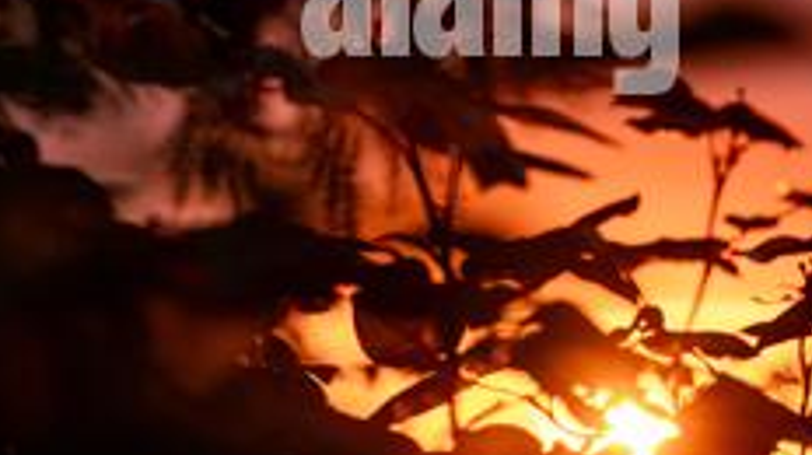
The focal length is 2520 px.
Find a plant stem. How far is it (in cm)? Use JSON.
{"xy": [712, 218], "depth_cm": 156.1}
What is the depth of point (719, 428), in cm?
133.9
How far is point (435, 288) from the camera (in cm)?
132.3
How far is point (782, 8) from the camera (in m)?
0.710
